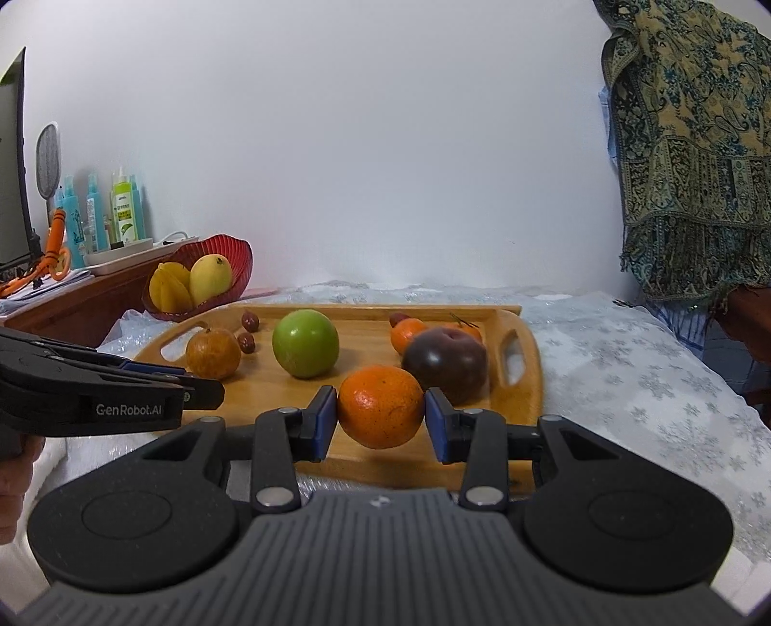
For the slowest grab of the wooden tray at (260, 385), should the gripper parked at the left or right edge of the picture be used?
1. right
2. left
1
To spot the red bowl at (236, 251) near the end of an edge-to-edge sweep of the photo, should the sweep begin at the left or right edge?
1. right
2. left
1
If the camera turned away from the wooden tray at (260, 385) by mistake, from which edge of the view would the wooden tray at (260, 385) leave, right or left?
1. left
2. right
1
